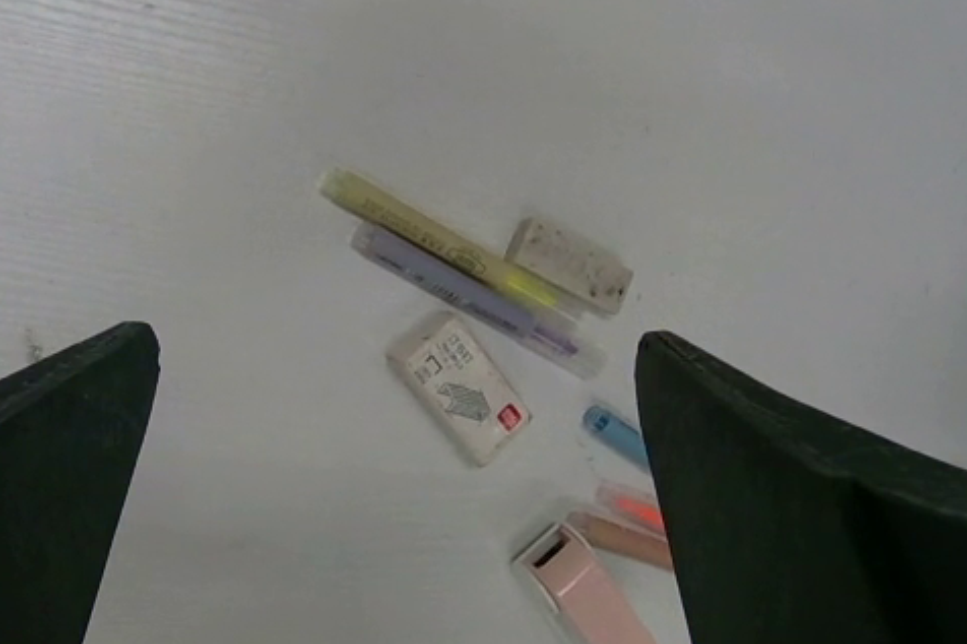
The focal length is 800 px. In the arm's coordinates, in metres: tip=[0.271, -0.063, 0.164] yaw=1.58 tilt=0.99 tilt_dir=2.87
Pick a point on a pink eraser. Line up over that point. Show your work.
Pink eraser: at (592, 628)
Spot straight below the gripper: (246, 315)
Error right in the image ≈ 0.127 m
Error up in the image ≈ -0.120 m
Image right, in the arm's axes = (cos(yaw), sin(yaw)) = (cos(1.58), sin(1.58)) = (-0.009, 1.000)
Image up, in the arm's axes = (-sin(yaw), cos(yaw)) = (-1.000, -0.009)
Move = error right × image right + error up × image up = 0.127 × (-0.009, 1.000) + (-0.120) × (-1.000, -0.009) = (0.119, 0.128) m
New position = tip + move = (0.271, -0.063) + (0.119, 0.128) = (0.390, 0.065) m
Length of the move = √(0.119² + 0.128²) = 0.175 m
Lined up before the move (within 0.02 m)? 0.175 ≥ 0.02, so no
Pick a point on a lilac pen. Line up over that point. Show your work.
Lilac pen: at (480, 305)
Spot straight below the gripper: (246, 315)
Error right in the image ≈ 0.089 m
Error up in the image ≈ 0.003 m
Image right, in the arm's axes = (cos(yaw), sin(yaw)) = (cos(1.58), sin(1.58)) = (-0.009, 1.000)
Image up, in the arm's axes = (-sin(yaw), cos(yaw)) = (-1.000, -0.009)
Move = error right × image right + error up × image up = 0.089 × (-0.009, 1.000) + 0.003 × (-1.000, -0.009) = (-0.004, 0.089) m
New position = tip + move = (0.271, -0.063) + (-0.004, 0.089) = (0.267, 0.026) m
Length of the move = √((-0.004)² + 0.089²) = 0.089 m
Lined up before the move (within 0.02 m)? 0.089 ≥ 0.02, so no
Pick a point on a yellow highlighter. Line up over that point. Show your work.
Yellow highlighter: at (425, 236)
Spot straight below the gripper: (246, 315)
Error right in the image ≈ 0.066 m
Error up in the image ≈ 0.029 m
Image right, in the arm's axes = (cos(yaw), sin(yaw)) = (cos(1.58), sin(1.58)) = (-0.009, 1.000)
Image up, in the arm's axes = (-sin(yaw), cos(yaw)) = (-1.000, -0.009)
Move = error right × image right + error up × image up = 0.066 × (-0.009, 1.000) + 0.029 × (-1.000, -0.009) = (-0.030, 0.066) m
New position = tip + move = (0.271, -0.063) + (-0.030, 0.066) = (0.241, 0.003) m
Length of the move = √((-0.030)² + 0.066²) = 0.072 m
Lined up before the move (within 0.02 m)? 0.072 ≥ 0.02, so no
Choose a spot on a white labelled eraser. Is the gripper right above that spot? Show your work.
White labelled eraser: at (460, 389)
Spot straight below the gripper: (246, 315)
Error right in the image ≈ 0.079 m
Error up in the image ≈ -0.028 m
Image right, in the arm's axes = (cos(yaw), sin(yaw)) = (cos(1.58), sin(1.58)) = (-0.009, 1.000)
Image up, in the arm's axes = (-sin(yaw), cos(yaw)) = (-1.000, -0.009)
Move = error right × image right + error up × image up = 0.079 × (-0.009, 1.000) + (-0.028) × (-1.000, -0.009) = (0.027, 0.079) m
New position = tip + move = (0.271, -0.063) + (0.027, 0.079) = (0.298, 0.016) m
Length of the move = √(0.027² + 0.079²) = 0.083 m
Lined up (within 0.02 m)? 0.083 ≥ 0.02, so no
